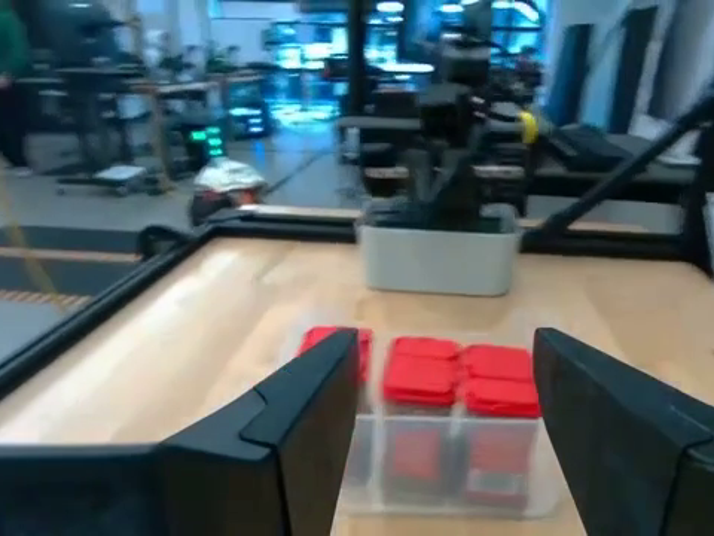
What is the distance that the fingertips are from the red boxes at (426,371)? Answer in a sentence.
Measured from the fingertips, the red boxes at (426,371) is 7.6 inches away.
